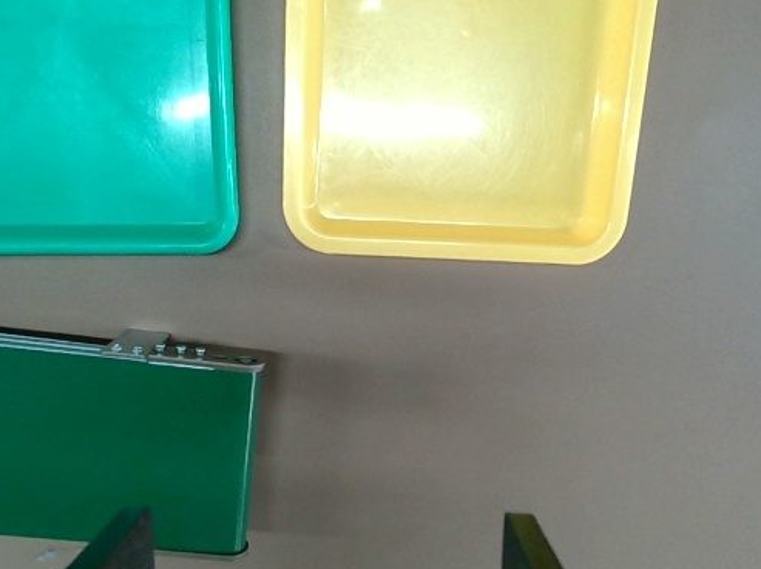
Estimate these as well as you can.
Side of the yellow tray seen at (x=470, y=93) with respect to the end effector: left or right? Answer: I'd say right.
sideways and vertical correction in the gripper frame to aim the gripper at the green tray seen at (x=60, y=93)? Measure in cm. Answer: The alignment correction needed for the green tray seen at (x=60, y=93) in the end effector's frame is 22.2 centimeters left and 18.9 centimeters up.
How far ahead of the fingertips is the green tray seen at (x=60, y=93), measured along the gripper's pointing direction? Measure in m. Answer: About 0.310 meters along the axis.
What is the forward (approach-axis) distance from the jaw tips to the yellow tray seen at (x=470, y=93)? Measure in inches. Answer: Still 12.6 inches.
